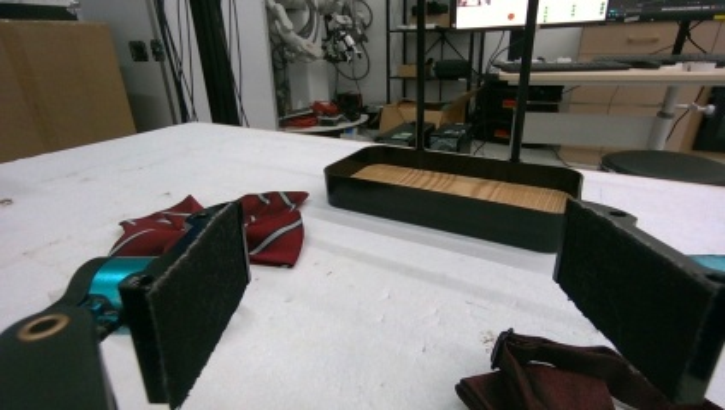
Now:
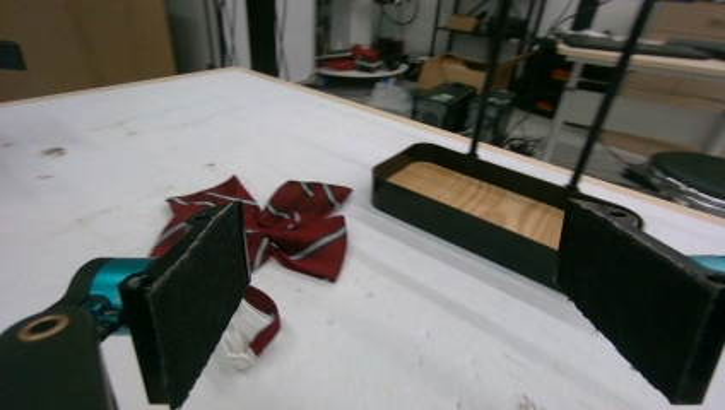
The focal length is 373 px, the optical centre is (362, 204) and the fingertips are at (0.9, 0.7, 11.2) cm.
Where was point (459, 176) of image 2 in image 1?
[411, 171]
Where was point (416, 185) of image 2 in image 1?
[370, 178]
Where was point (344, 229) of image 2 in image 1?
[300, 223]
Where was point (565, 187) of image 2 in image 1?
[509, 160]
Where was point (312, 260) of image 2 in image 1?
[268, 252]
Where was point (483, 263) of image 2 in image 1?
[440, 235]
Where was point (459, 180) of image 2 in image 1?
[411, 173]
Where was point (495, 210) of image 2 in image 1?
[448, 190]
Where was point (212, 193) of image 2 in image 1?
[168, 212]
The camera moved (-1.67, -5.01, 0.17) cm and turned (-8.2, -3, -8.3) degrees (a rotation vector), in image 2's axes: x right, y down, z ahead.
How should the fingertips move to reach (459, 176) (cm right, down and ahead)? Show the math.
Same point in image 1: (411, 171)
Lens distortion: small
With the camera's turn undone = (411, 171) rotated by (8.2, 3, 8.3) degrees = (441, 125)
Parallax in y = 125 - 176 = -51 px
Pixels from centre = 125 - 204 = -79 px
Depth = (focal length * move down - pixels from centre * move ahead) / parallax = (373 * (-5.01) - (-79) * 0.17) / (-51) = (-1868.73 - (-13.43)) / (-51) = -1855.3 / (-51) = 36.4 cm
Right of the camera = (x - centre x) * depth / focal length = (459 - 362) * 36.4 / 373 = 9.5 cm
Down from the camera = (y - centre y) * depth / focal length = (176 - 204) * 36.4 / 373 = -2.7 cm
Offset = (right, down, depth) - fingertips = (9.5, -2.7, 36.4) - (0.9, 0.7, 11.2) = (8.6, -3.4, 25.2) cm
If I closed now, would that point be between the fingertips? no
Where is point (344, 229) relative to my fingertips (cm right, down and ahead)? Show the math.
Same point in image 1: (300, 223)
Lens distortion: small
With the camera's turn undone = (300, 223) rotated by (8.2, 3, 8.3) degrees = (321, 162)
Parallax in y = 162 - 229 = -67 px
Pixels from centre = 162 - 204 = -42 px
Depth = (focal length * move down - pixels from centre * move ahead) / parallax = (373 * (-5.01) - (-42) * 0.17) / (-67) = (-1868.73 - (-7.14)) / (-67) = -1861.59 / (-67) = 27.8 cm
Right of the camera = (x - centre x) * depth / focal length = (344 - 362) * 27.8 / 373 = -1.3 cm
Down from the camera = (y - centre y) * depth / focal length = (229 - 204) * 27.8 / 373 = 1.9 cm
Offset = (right, down, depth) - fingertips = (-1.3, 1.9, 27.8) - (0.9, 0.7, 11.2) = (-2.2, 1.2, 16.6) cm
If I closed now, would that point be between the fingertips? no
